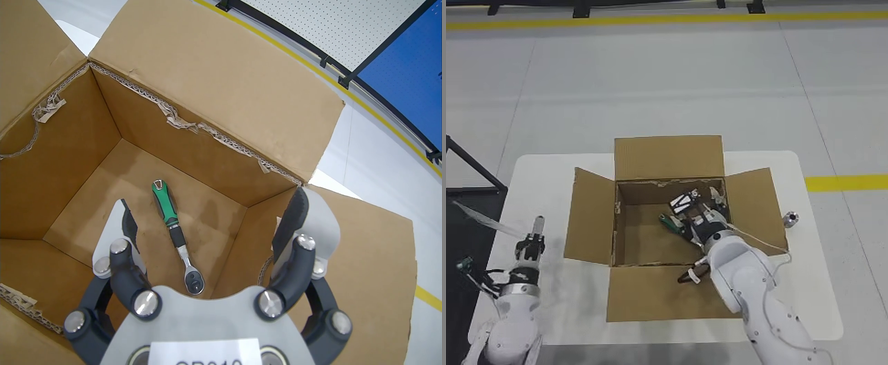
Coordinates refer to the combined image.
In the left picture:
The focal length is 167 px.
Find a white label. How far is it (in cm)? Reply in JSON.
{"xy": [203, 352], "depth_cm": 4.7}
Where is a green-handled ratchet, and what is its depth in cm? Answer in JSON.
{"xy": [174, 235], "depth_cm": 27.6}
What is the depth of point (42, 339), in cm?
10.8
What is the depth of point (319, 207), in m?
0.08
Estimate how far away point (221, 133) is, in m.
0.19
